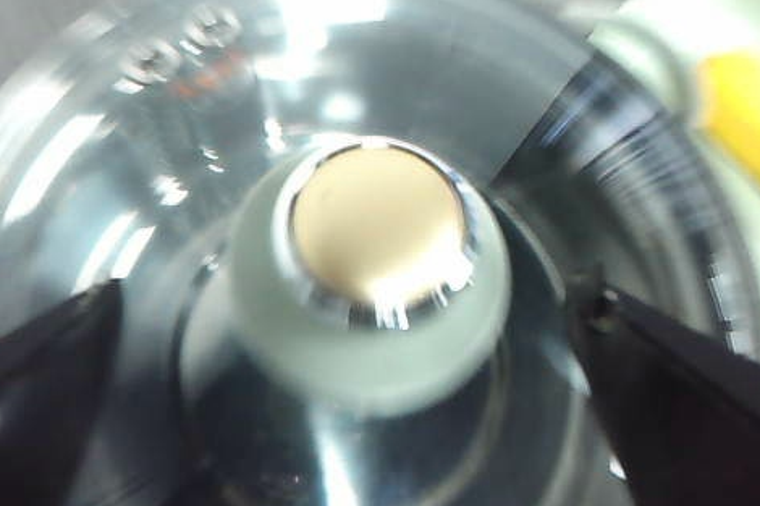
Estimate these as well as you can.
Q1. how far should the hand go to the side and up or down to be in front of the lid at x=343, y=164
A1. Left 0.0 inches and up 0.4 inches.

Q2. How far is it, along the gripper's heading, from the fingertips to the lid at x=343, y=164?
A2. 1.7 inches.

